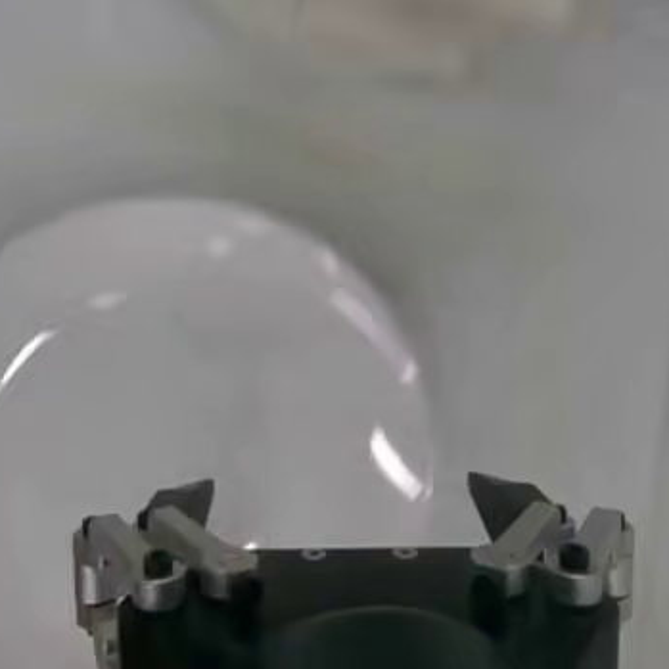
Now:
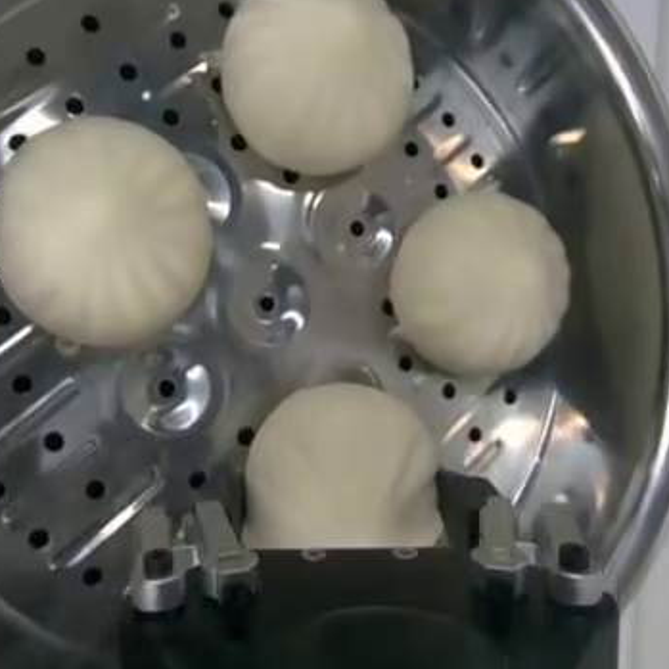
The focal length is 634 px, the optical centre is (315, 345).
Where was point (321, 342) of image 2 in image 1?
out of view
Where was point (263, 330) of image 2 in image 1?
out of view
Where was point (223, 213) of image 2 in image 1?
out of view
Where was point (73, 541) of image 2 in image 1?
out of view
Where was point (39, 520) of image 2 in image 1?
out of view
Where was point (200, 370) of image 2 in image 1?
out of view
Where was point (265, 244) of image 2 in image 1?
out of view
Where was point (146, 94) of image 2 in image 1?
out of view
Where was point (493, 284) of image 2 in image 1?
out of view
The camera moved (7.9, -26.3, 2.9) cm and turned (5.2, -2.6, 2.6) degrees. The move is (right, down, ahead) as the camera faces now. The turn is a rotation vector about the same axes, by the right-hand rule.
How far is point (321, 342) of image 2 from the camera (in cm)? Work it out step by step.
Match in image 1: out of view, so can't triangulate
Depth ≈ 25.7 cm
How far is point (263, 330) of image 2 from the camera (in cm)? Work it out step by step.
Match in image 1: out of view, so can't triangulate
Depth ≈ 25.0 cm
